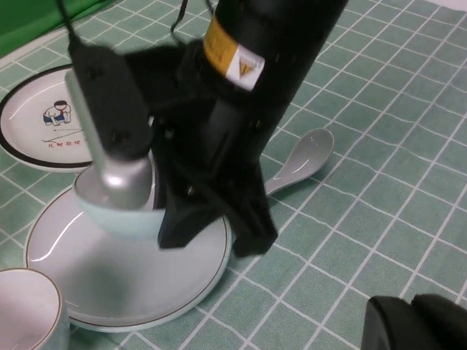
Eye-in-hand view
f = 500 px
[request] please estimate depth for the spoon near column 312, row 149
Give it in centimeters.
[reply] Roughly 52.0 centimeters from the viewpoint.
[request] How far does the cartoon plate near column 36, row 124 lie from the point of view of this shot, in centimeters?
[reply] About 57.2 centimeters.
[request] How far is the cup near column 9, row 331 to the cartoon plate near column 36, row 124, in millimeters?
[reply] 271 millimeters or so.
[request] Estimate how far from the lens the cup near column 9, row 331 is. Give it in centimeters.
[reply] 38.4 centimeters.
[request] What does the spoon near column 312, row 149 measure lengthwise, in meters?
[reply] 0.078 meters.
